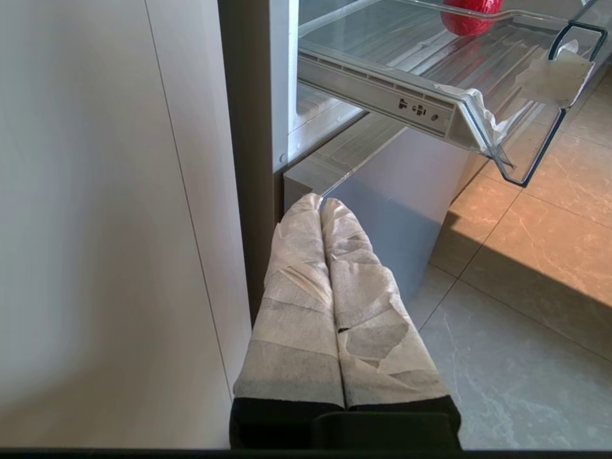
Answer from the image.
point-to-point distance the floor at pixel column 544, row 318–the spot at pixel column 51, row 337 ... 1311 millimetres
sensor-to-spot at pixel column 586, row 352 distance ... 1202 millimetres
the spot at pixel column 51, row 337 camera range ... 346 millimetres
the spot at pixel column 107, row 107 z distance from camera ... 286 millimetres
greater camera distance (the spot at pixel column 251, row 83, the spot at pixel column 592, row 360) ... the spot at pixel column 592, row 360
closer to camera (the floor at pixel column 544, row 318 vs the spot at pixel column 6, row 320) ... the spot at pixel column 6, row 320
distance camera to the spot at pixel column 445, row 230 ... 1491 millimetres
